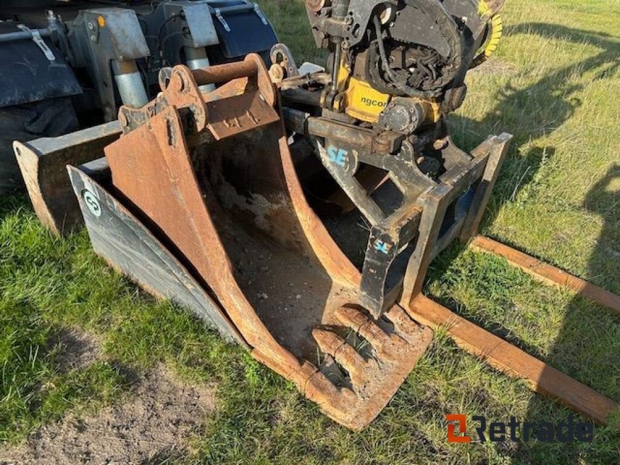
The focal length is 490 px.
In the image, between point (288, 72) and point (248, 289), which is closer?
point (248, 289)

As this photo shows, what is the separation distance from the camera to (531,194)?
3.86 metres

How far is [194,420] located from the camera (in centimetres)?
215

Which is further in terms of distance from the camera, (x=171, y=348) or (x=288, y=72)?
(x=288, y=72)

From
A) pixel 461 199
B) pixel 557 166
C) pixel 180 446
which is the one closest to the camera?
pixel 180 446

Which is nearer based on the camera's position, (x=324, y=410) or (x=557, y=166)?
(x=324, y=410)

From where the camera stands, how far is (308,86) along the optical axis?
120 inches

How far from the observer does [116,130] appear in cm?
278

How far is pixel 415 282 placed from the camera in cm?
254

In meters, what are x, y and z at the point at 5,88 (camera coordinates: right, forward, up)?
(-1.73, 2.76, 0.82)

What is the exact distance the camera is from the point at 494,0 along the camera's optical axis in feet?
7.87

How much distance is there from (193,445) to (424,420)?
1.02 meters

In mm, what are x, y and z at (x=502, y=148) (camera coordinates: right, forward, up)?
(1080, 2729, 475)

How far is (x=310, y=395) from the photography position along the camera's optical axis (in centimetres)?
219

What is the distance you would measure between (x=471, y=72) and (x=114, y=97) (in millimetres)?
4861

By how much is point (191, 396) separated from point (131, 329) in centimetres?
52

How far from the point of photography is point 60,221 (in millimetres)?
2891

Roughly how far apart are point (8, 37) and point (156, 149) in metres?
1.59

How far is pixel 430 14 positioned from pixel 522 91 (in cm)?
416

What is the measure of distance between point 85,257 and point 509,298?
2547 millimetres

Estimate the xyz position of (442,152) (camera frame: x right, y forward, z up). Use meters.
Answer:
(0.77, 2.83, 0.47)

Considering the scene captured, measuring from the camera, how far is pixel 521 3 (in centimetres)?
1169

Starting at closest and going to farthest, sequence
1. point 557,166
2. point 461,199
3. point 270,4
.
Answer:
point 461,199 < point 557,166 < point 270,4
